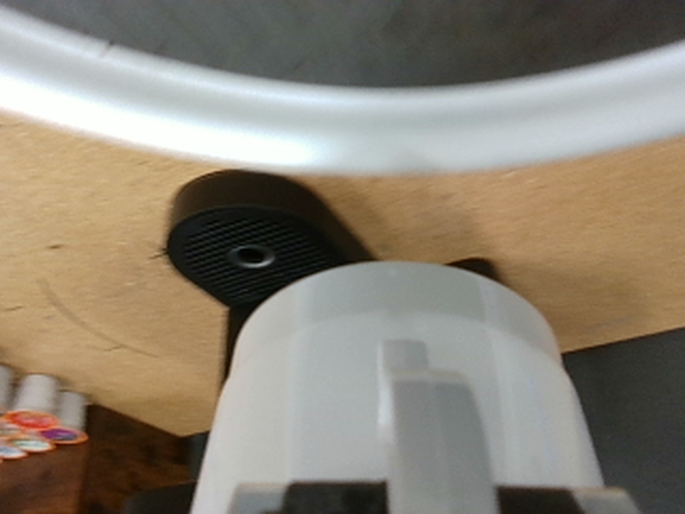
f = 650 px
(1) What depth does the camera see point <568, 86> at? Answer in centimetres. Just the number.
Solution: 13.2
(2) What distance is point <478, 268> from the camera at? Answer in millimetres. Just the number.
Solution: 509
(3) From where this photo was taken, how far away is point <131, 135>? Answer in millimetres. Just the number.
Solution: 131
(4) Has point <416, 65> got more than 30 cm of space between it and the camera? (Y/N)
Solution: N
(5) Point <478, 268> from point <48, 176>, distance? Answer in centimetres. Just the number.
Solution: 31.2
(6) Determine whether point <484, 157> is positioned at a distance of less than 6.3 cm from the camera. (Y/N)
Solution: N
